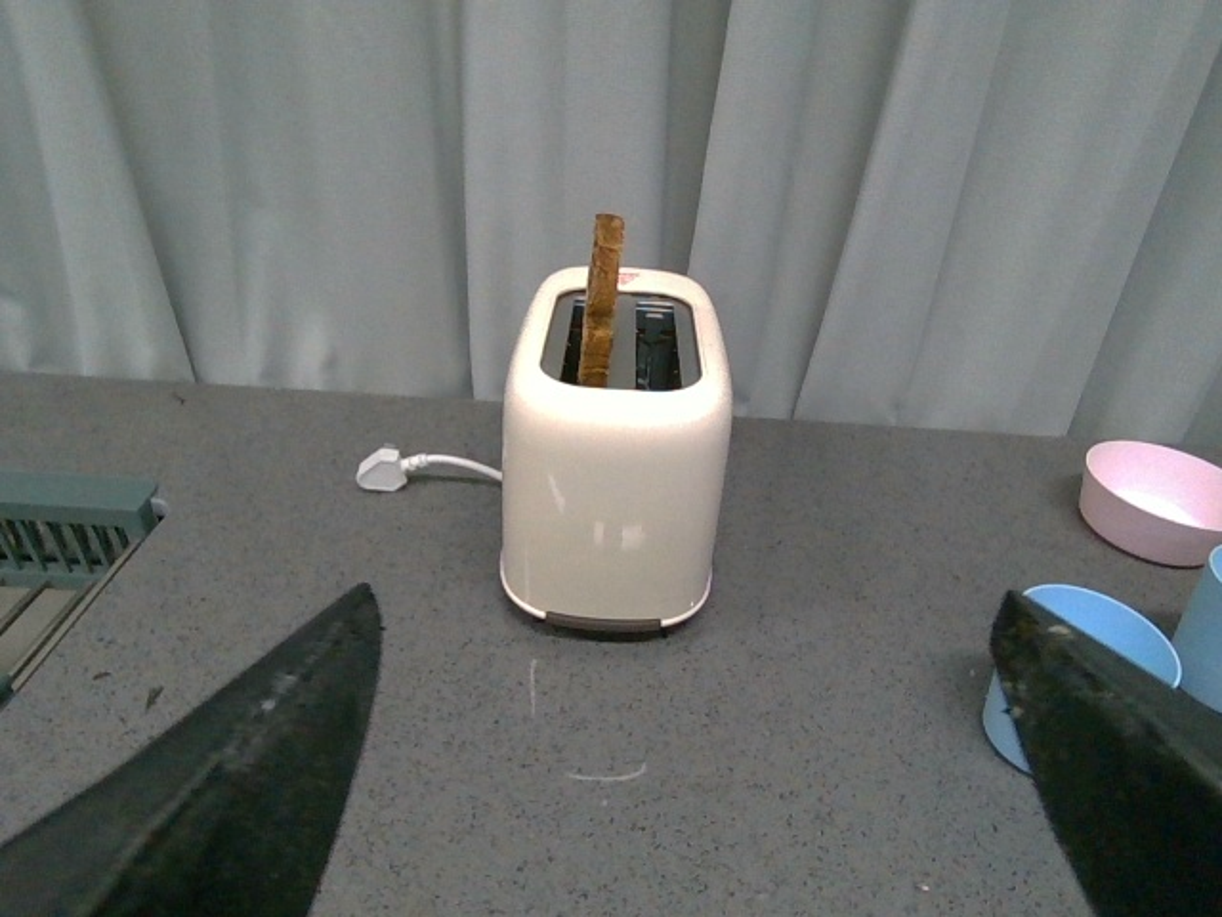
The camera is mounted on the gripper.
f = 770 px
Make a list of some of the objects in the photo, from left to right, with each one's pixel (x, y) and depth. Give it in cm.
- green dish rack: [62, 535]; 58.0 cm
- white toaster: [611, 495]; 41.4 cm
- gray curtain: [974, 214]; 62.0 cm
- pink bowl: [1150, 501]; 63.7 cm
- light blue cup: [1198, 637]; 45.6 cm

